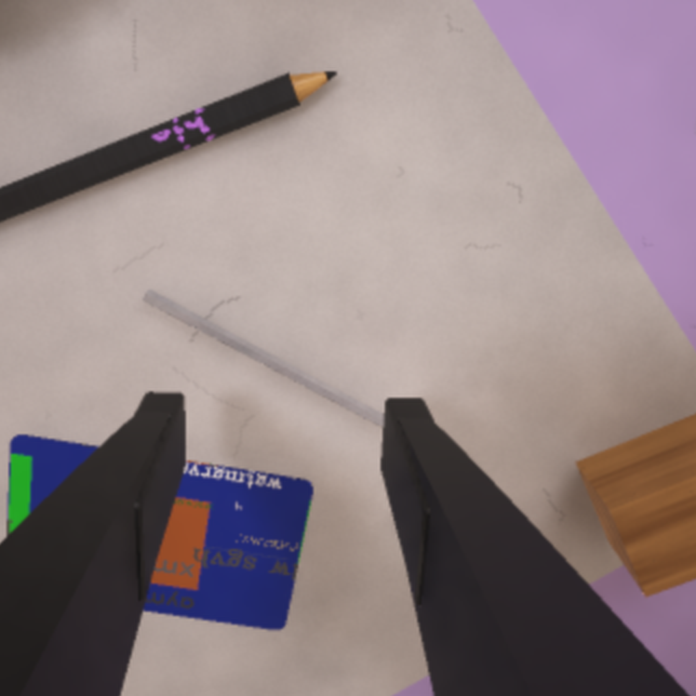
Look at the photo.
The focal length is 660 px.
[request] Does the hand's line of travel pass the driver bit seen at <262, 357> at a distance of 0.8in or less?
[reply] Yes
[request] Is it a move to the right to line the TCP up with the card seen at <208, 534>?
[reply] No
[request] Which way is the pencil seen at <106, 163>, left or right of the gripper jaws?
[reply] Left
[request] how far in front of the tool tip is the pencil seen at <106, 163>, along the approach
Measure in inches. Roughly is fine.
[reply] Roughly 1in
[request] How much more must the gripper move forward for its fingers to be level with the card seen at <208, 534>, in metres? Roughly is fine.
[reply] Roughly 0.03m
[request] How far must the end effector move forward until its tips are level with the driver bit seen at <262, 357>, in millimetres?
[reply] Roughly 30mm
